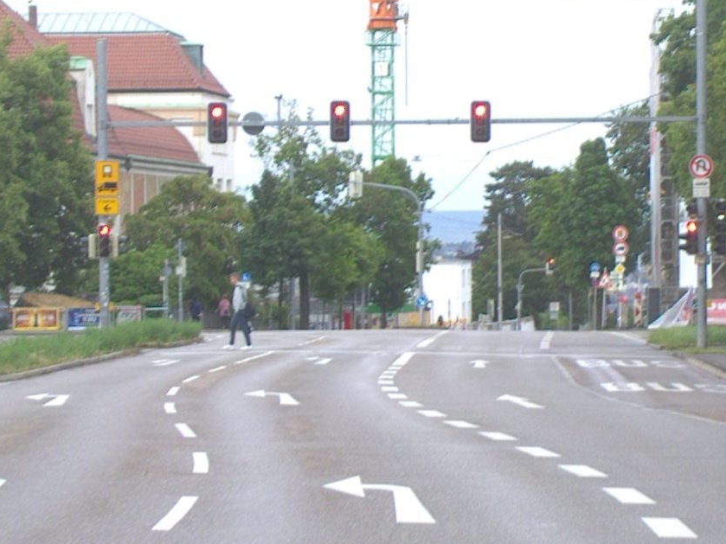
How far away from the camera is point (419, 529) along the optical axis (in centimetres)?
1948

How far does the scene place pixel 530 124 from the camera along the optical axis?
74801 mm

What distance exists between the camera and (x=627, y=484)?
2438 cm

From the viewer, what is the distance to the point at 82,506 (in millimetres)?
21045

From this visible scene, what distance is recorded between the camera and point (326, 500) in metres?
22.1

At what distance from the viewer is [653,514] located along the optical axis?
21.1 metres

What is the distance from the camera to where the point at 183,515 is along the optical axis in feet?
66.4
